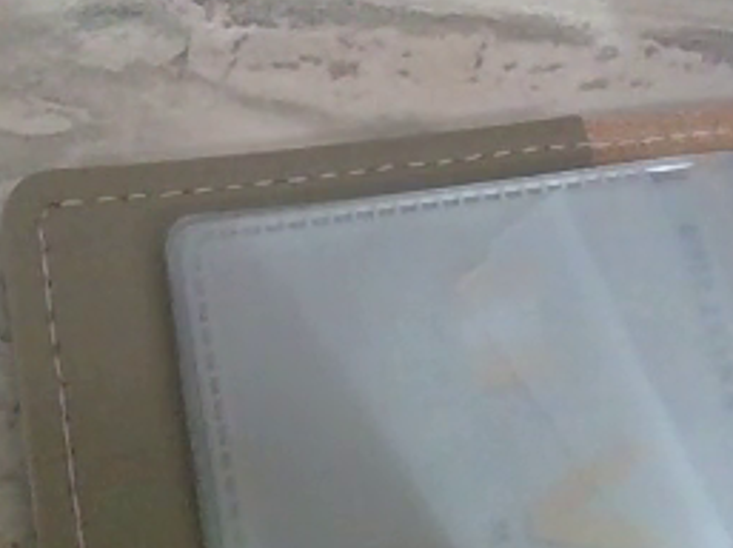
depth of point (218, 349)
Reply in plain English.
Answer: Looks like 0.101 metres.
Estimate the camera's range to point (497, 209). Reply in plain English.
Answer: Point (497, 209) sits about 0.111 metres away.
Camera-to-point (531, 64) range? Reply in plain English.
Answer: Approximately 0.119 metres.
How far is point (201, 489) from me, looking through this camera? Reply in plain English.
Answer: Its depth is about 0.098 metres.
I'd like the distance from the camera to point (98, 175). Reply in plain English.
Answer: Maybe 0.102 metres.
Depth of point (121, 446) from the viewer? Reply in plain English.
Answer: The camera is 0.098 metres from point (121, 446).
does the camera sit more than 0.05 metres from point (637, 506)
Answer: yes
